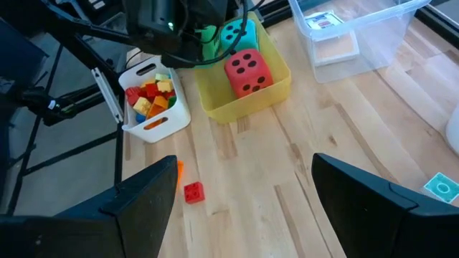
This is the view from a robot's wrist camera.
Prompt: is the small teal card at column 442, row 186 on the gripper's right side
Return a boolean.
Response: True

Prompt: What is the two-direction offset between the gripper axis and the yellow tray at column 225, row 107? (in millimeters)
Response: 16 millimeters left, then 68 millimeters down.

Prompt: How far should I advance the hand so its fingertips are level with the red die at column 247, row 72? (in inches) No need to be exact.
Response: 14 inches.

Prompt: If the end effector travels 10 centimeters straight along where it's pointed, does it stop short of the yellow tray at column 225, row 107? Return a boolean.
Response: True

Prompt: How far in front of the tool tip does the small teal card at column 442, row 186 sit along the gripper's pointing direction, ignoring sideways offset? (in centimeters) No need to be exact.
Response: 17 centimeters.

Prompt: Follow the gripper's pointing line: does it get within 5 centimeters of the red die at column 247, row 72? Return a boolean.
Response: True

